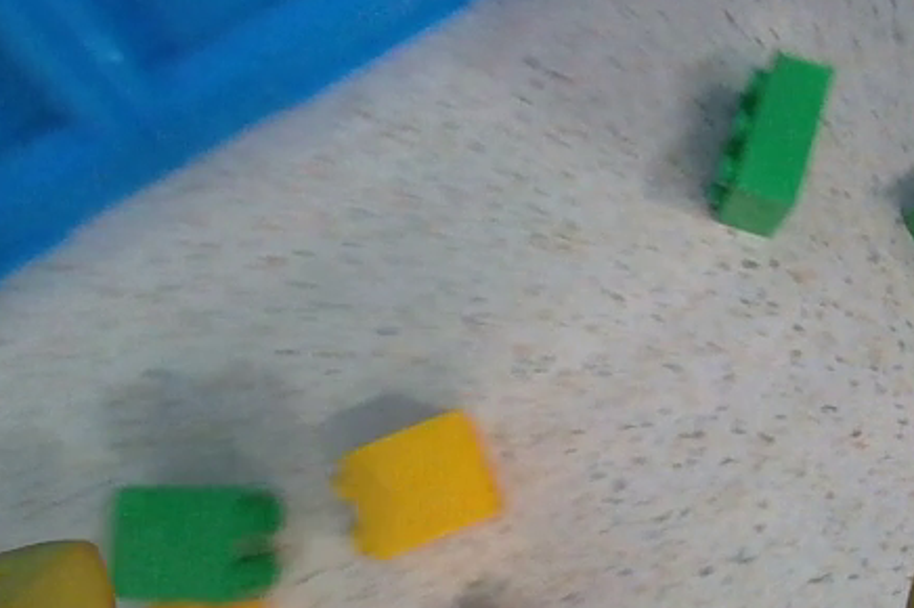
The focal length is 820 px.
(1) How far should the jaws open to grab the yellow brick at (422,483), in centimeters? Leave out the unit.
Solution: 4.0
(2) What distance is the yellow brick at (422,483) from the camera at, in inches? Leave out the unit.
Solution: 9.0
